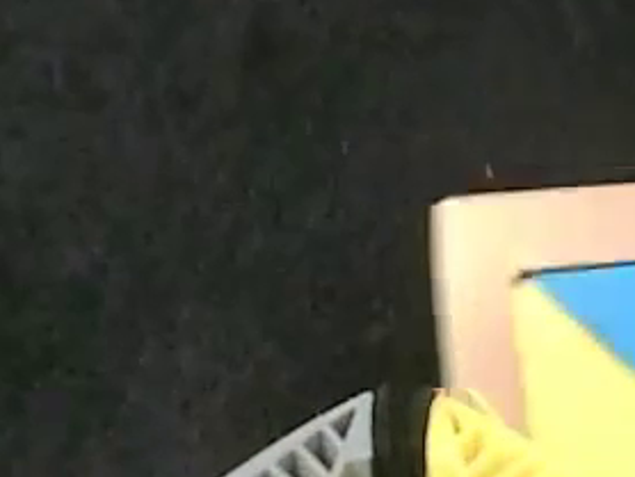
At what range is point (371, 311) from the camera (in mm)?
138

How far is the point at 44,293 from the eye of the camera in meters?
0.143

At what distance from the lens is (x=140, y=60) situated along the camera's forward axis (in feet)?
0.467

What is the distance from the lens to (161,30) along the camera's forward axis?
142 mm

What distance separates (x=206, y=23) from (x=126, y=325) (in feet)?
0.135

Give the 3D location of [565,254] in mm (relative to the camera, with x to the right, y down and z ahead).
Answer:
(33, 2, 138)

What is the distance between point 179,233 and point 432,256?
34mm

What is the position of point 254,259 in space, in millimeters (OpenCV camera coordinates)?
(-8, 3, 139)

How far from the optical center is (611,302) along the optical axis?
136mm

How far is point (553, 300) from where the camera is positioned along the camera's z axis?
0.137 meters

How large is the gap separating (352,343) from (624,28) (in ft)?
0.186

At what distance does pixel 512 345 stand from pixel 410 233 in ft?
0.067

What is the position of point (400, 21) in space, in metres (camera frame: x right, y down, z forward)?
(0.011, -0.029, 0.140)

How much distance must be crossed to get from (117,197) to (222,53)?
0.077ft

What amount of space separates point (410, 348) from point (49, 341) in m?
0.047

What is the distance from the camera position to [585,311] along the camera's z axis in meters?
0.136

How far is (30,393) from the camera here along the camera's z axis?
0.141m

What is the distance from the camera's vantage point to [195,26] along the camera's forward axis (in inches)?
5.57
